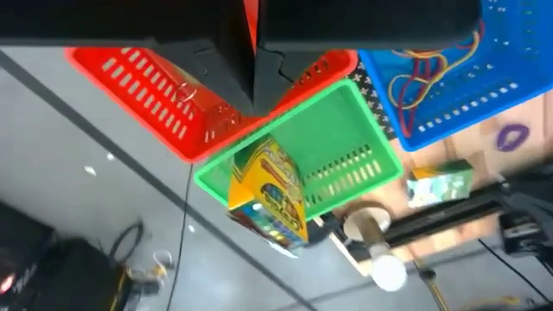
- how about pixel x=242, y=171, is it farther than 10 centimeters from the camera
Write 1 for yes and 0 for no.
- 1
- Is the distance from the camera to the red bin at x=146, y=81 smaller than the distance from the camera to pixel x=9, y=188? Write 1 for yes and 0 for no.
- 1
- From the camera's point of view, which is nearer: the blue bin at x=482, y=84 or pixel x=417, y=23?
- pixel x=417, y=23
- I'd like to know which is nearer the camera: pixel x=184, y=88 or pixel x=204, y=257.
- pixel x=184, y=88
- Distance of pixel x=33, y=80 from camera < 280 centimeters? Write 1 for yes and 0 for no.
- 1
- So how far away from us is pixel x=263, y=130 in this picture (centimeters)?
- 20.9 centimeters
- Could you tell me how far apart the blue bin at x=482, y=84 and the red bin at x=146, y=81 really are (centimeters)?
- 26.7 centimeters
